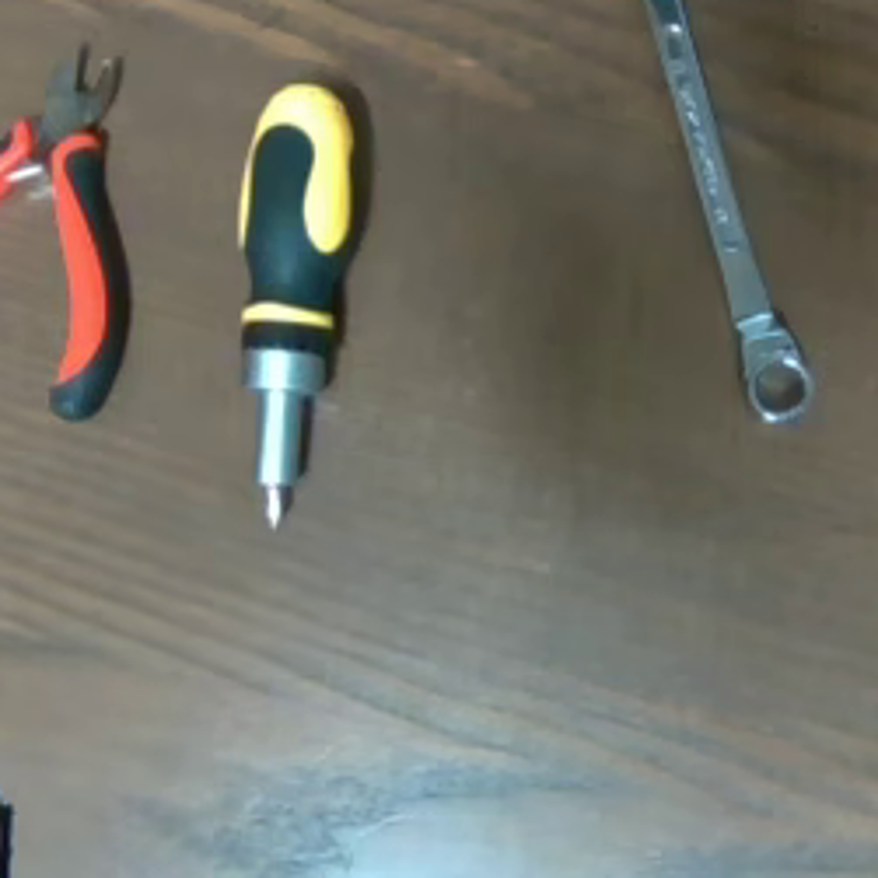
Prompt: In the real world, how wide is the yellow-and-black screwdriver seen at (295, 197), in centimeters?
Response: 2.4cm

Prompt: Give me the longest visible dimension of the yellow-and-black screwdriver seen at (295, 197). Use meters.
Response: 0.106m

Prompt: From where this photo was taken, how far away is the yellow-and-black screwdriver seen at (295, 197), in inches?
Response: 11.9in

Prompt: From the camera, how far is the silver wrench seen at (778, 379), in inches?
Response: 12.6in

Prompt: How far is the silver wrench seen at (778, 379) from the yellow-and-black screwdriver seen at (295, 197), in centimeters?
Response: 14.1cm

